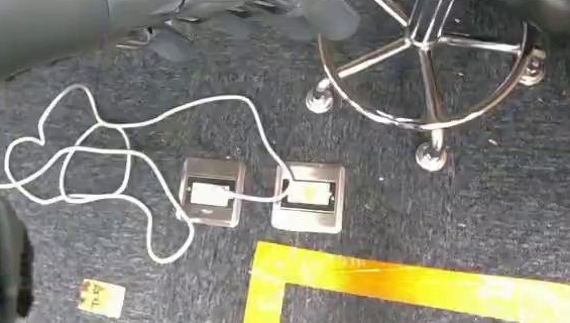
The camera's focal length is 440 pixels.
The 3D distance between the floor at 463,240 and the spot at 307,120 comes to 29 cm.
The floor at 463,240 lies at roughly 61 cm from the camera.
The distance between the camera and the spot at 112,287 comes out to 67 cm.
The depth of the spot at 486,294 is 59 cm.
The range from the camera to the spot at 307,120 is 69 cm.
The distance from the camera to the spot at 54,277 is 69 cm.
